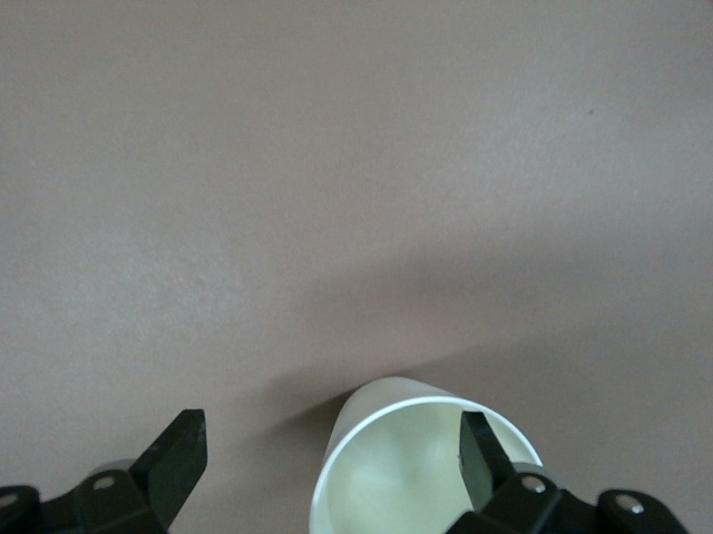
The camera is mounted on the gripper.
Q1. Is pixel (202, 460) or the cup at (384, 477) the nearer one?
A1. Pixel (202, 460)

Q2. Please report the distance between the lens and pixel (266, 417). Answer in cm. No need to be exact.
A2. 21 centimeters

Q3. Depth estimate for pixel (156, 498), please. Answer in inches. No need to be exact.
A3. 5 inches

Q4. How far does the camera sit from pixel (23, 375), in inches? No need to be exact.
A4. 8 inches

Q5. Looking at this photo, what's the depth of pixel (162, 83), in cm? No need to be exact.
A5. 21 centimeters

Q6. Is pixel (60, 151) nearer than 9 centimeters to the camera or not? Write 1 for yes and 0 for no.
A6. 0

